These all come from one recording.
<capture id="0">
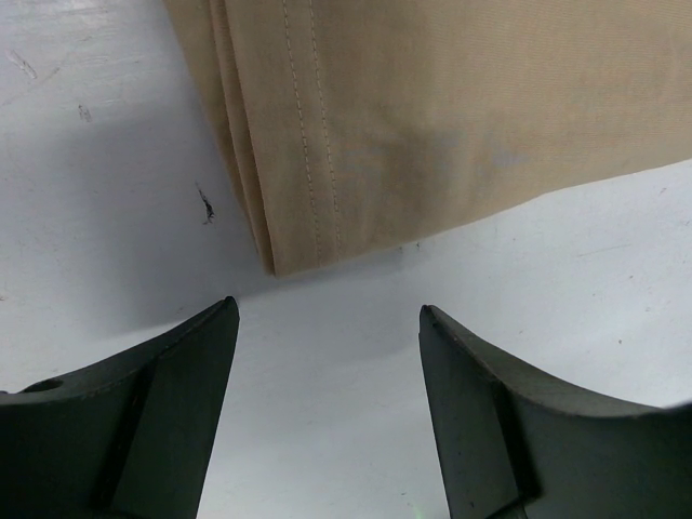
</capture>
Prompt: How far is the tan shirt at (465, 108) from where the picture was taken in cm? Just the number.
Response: 13.0

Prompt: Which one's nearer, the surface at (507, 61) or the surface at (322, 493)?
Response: surface at (507, 61)

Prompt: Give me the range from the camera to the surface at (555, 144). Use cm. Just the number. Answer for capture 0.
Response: 14.0

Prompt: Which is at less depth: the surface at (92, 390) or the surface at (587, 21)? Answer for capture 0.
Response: surface at (92, 390)

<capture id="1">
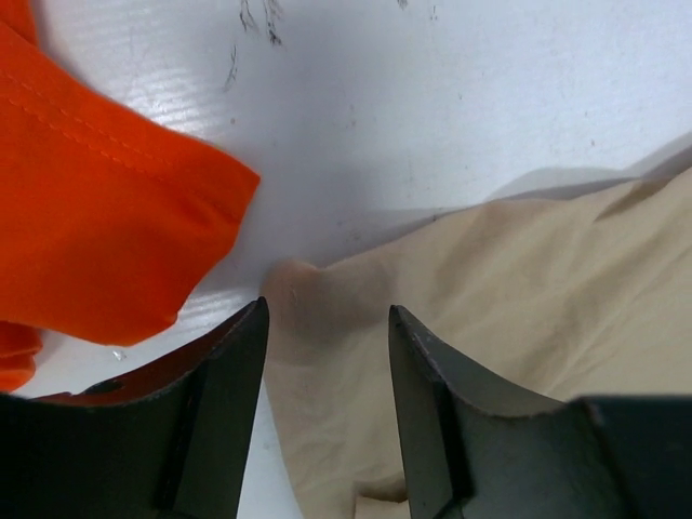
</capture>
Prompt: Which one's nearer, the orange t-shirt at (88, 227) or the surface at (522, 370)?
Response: orange t-shirt at (88, 227)

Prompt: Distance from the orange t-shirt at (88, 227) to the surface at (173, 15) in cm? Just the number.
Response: 7.4

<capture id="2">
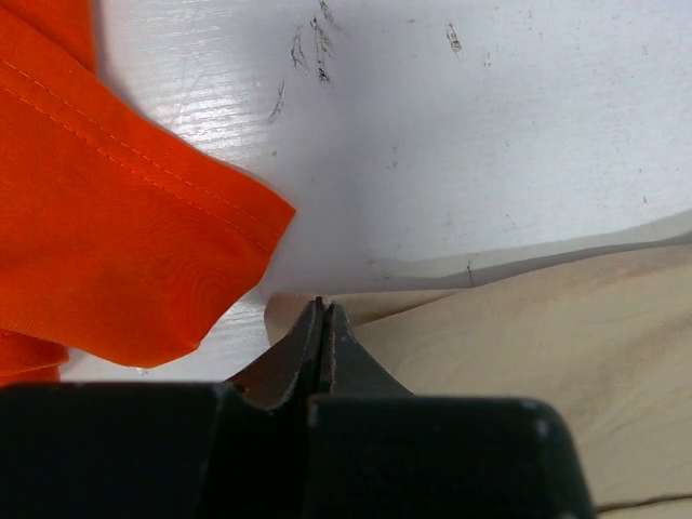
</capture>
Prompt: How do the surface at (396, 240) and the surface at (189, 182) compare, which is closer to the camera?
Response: surface at (189, 182)

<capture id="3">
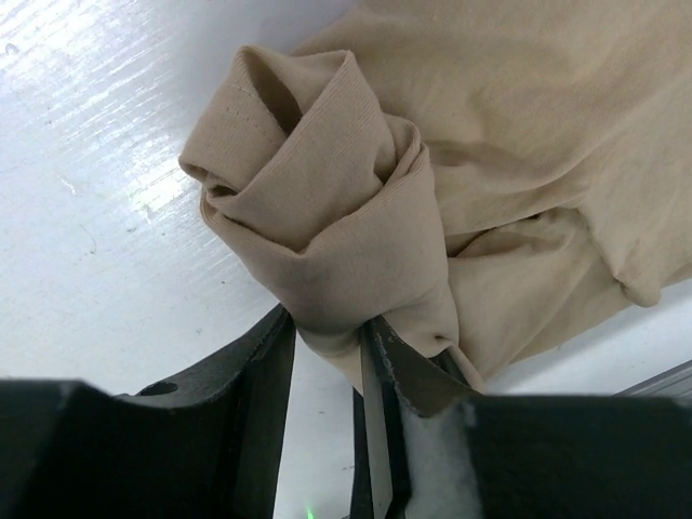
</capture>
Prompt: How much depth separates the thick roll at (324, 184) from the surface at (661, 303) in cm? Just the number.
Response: 13.5

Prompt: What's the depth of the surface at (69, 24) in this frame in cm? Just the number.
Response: 10.4

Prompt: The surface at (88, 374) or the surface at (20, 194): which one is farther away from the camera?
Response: surface at (88, 374)

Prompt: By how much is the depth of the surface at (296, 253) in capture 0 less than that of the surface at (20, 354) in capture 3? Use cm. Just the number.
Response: 3.8

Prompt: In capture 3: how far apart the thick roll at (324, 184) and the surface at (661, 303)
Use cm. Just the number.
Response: 24.3

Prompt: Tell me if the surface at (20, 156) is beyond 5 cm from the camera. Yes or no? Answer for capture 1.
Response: Yes

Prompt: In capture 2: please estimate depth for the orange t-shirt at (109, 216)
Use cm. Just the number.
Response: 12.8

